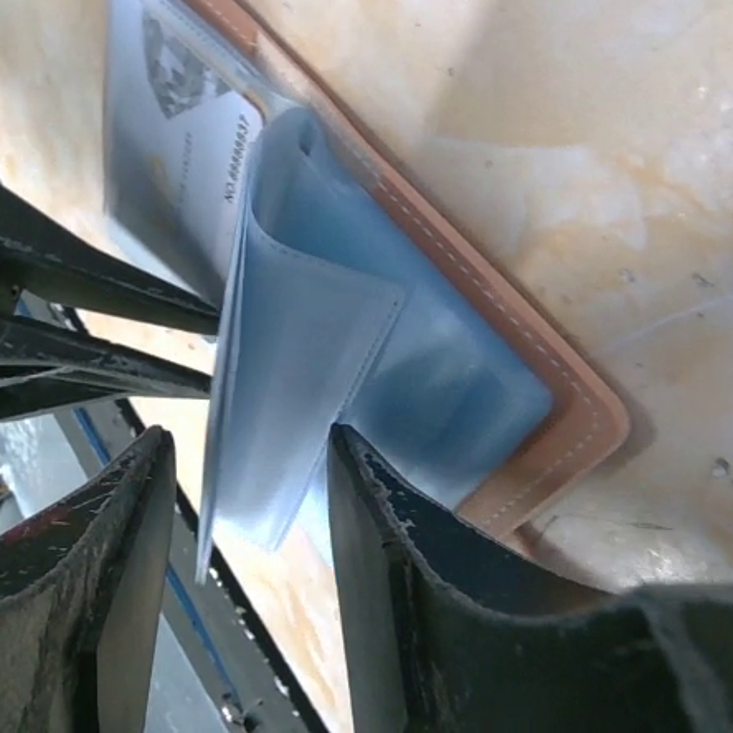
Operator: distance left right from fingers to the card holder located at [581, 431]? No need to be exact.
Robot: 5 centimeters to the right
